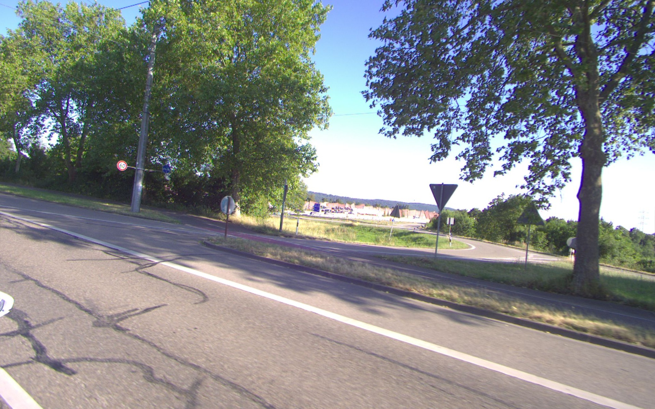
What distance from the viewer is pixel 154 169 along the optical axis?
28.2m

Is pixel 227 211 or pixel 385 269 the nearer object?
pixel 385 269

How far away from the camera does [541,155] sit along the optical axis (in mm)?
12386

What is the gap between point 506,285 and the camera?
32.6 feet

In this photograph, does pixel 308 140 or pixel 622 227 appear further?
pixel 622 227

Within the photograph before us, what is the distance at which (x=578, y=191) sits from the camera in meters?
10.0

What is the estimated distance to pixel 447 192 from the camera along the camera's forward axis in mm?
12948

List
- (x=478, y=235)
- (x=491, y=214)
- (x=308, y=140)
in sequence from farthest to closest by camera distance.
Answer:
(x=478, y=235)
(x=491, y=214)
(x=308, y=140)

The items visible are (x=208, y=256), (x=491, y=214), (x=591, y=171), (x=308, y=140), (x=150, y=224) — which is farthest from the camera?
(x=491, y=214)

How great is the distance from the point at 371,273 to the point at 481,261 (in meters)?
12.2

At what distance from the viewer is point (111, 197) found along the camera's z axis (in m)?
32.1

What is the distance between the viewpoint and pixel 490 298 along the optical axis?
7250mm

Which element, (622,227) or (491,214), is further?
(491,214)

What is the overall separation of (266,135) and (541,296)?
20885 mm

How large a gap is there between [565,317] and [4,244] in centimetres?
1141

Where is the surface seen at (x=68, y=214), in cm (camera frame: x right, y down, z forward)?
(-1233, 6, 1593)

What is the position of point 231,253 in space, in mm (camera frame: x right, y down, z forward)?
(-2807, 1110, 9734)

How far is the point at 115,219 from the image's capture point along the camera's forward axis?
54.8 feet

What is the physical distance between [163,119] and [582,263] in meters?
24.5

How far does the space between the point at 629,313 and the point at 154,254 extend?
11.5 m

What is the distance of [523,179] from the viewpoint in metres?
12.7

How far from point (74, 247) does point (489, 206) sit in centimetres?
7530

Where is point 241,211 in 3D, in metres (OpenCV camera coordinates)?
(-7.86, -0.21, 30.31)
